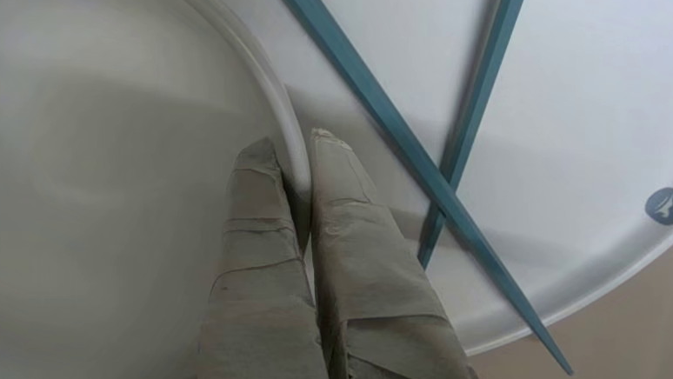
Depth-wise, the spot at <80, 363> or the spot at <543, 152>: which comes first?
The spot at <80, 363> is closest.
Check if the spot at <483, 97> is closer to camera than the spot at <672, 253>. Return a boolean.
true
distance camera the round white plate at pixel <607, 43>
Somewhere near 17.4 cm.
How far away from the viewer does the spot at <549, 7> sit?
Looks like 16.4 cm.
Find the depth of the spot at <81, 375>.
Its depth is about 16.1 cm.
Compute the norm of the vector from the spot at <672, 253> to the round white plate at pixel <607, 43>.
Roughly 9.9 cm in a straight line.
